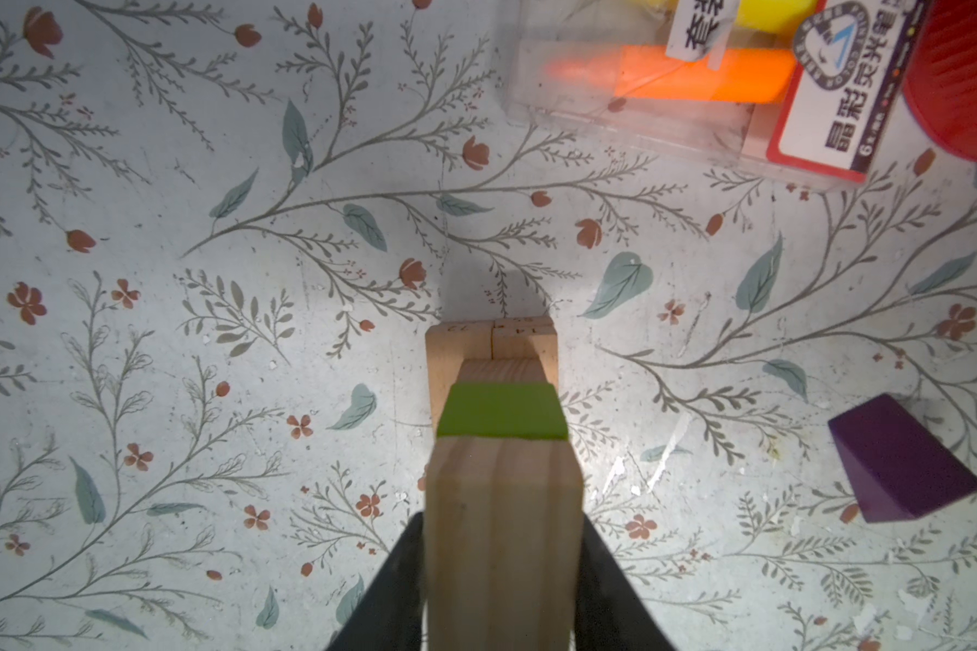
does the green block @ (502, 411) fall within 5.6 centimeters of gripper tips
Return a boolean.
Answer: true
How far apart are the jaw tips and the top tan block @ (502, 507)?
Answer: 3.4 centimeters
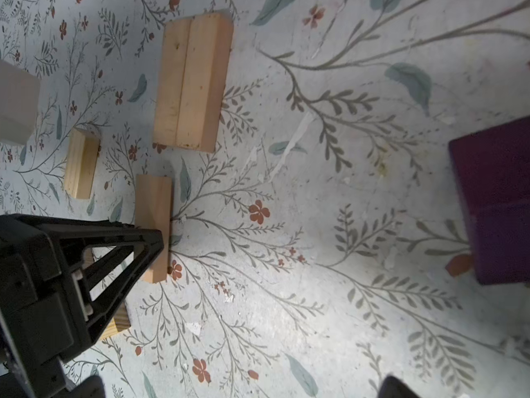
How far apart are the jaw tips and the purple block?
Answer: 10.8 centimeters
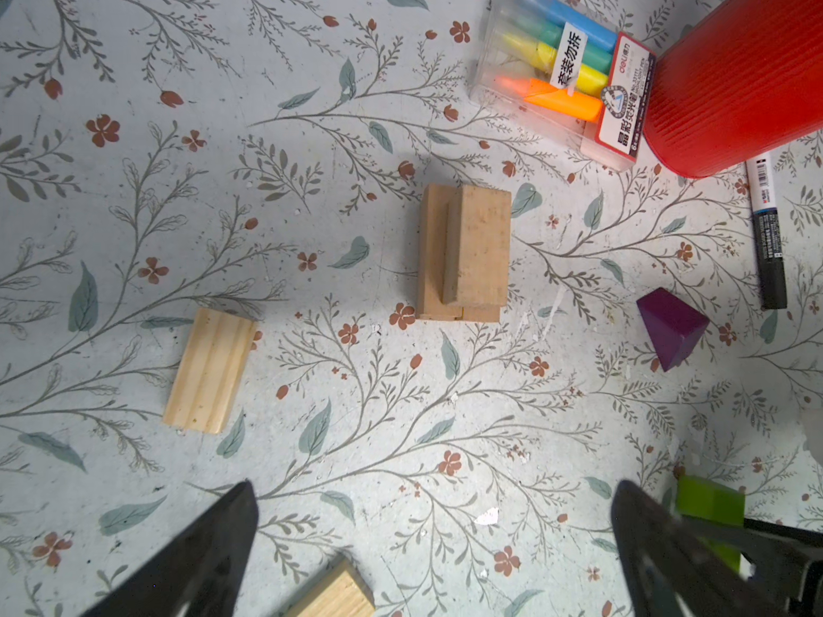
How far apart are the jaw tips and the tower @ (466, 249)?
Answer: 12.4 centimeters
